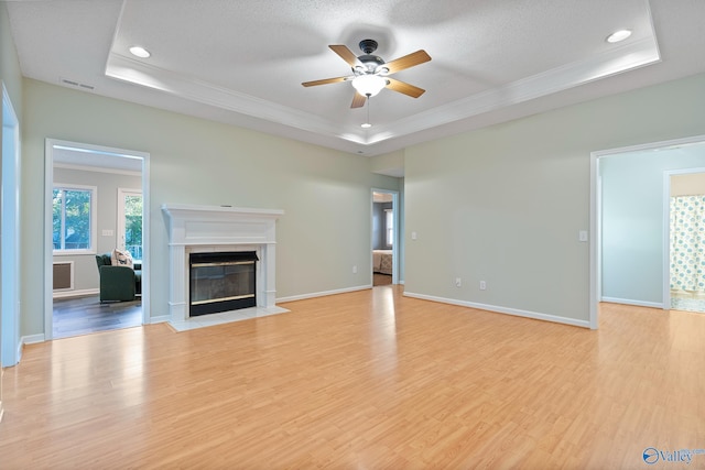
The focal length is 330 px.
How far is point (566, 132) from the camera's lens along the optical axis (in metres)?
4.25

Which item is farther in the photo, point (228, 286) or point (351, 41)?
point (228, 286)

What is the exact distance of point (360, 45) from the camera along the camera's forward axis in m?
3.14

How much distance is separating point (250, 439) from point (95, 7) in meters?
3.21

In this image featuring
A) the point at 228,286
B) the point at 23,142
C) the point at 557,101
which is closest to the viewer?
the point at 23,142

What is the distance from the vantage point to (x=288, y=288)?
18.7 ft

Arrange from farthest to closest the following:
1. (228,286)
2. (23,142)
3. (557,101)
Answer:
(228,286) > (557,101) > (23,142)

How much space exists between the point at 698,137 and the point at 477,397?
3.56 m

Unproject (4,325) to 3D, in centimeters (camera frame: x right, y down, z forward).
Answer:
(-296, 77, 283)

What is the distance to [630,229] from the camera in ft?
17.4

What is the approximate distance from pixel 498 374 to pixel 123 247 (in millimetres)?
7763

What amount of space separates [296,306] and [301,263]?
85 centimetres

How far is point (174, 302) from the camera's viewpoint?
431cm

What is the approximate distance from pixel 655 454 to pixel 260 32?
13.4 feet

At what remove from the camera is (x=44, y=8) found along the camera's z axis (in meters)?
2.47

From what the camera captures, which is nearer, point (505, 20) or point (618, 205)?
point (505, 20)

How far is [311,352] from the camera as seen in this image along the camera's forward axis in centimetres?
328

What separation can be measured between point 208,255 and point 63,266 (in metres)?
4.05

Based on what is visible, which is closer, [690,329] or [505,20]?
[505,20]

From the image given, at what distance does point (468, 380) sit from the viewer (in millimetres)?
2652

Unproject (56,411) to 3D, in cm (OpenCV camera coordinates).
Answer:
(-196, 117, 220)

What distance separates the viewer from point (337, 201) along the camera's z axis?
6484 mm

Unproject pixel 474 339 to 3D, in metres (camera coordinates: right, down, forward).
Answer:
(1.34, 1.15, 3.66)
